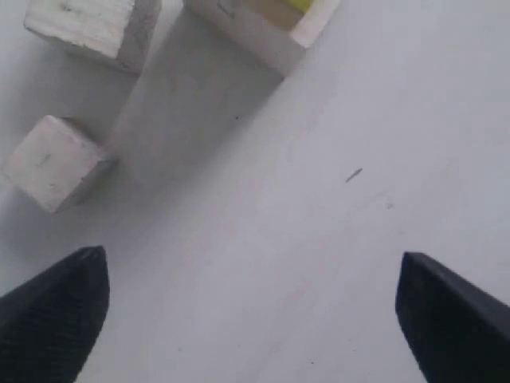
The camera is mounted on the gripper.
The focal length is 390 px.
Centering the claw on the small wood cube at x=110, y=31 means moving it 7.5 cm left and 6.9 cm up.
Horizontally, the slightly smaller wood cube at x=57, y=163 is offset from the gripper to the left.
